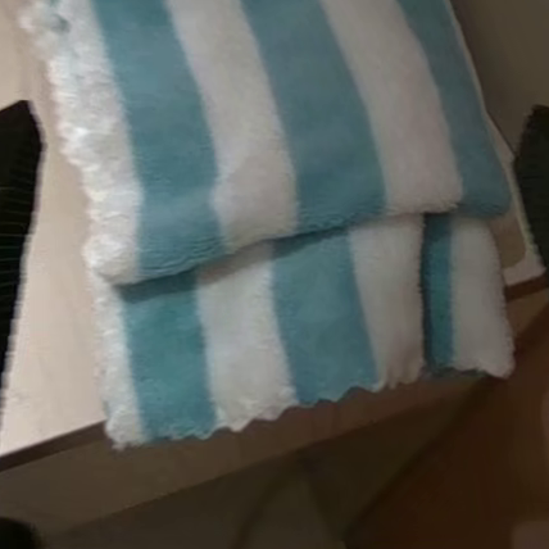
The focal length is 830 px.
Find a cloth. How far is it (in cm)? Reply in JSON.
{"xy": [278, 123], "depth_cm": 29.7}
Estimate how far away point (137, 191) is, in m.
0.295
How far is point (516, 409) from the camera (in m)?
0.491
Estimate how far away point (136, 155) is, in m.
0.300
